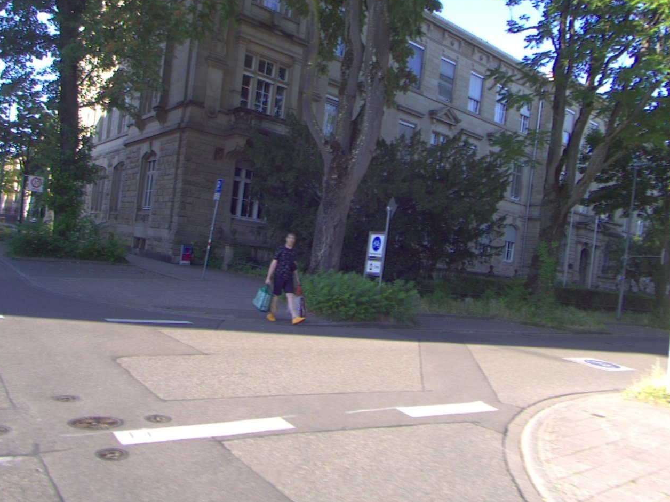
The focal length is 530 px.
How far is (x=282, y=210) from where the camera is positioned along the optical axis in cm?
1910

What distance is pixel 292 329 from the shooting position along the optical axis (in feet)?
34.5

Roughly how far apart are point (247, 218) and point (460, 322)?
12768mm

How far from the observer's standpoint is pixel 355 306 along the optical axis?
1245cm

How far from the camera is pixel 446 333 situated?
1352 cm

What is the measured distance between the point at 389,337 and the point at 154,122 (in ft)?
65.7

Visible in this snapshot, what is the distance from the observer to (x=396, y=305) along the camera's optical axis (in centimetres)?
1368

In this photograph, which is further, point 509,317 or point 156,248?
point 156,248

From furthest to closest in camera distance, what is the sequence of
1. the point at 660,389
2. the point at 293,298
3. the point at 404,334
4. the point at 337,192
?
the point at 337,192
the point at 404,334
the point at 293,298
the point at 660,389

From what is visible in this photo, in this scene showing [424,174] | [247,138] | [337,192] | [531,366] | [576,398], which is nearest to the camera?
[576,398]

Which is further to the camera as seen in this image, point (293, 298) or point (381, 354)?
point (293, 298)

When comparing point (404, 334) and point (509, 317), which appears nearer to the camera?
point (404, 334)

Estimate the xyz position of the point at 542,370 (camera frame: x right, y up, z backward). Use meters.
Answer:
(3.74, -2.08, -9.68)

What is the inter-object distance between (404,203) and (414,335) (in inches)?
369

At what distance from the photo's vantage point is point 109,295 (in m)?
11.9

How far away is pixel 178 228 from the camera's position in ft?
76.1

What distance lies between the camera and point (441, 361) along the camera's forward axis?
29.4 feet

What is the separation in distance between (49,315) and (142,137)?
20790 millimetres

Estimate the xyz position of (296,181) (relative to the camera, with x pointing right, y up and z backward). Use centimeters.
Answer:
(-146, 254, -1991)

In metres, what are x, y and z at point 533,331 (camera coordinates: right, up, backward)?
(6.38, -2.50, -17.25)

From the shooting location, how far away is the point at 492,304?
19842mm

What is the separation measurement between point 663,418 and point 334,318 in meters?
6.93

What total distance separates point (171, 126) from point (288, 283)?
52.3 ft
